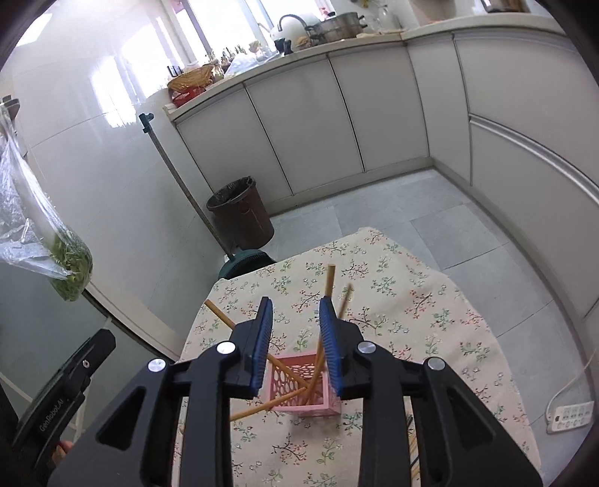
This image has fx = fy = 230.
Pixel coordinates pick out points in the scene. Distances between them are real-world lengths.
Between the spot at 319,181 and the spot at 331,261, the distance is 0.783 m.
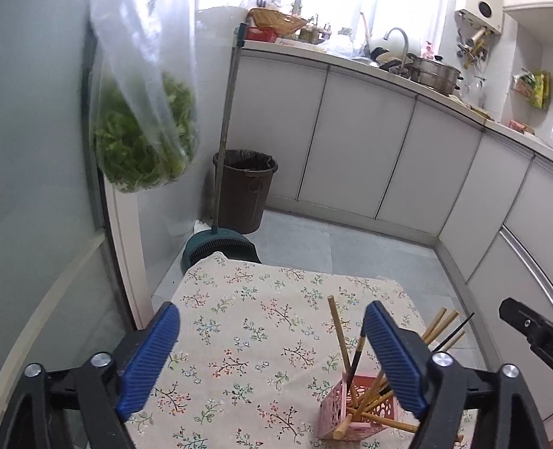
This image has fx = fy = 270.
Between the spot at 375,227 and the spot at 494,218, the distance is 0.624 m.
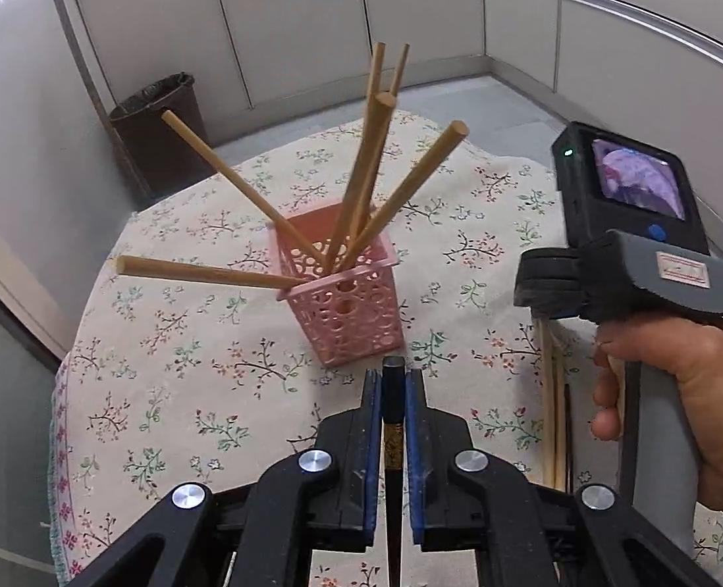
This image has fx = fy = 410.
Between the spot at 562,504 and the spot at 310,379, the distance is 0.259 m.
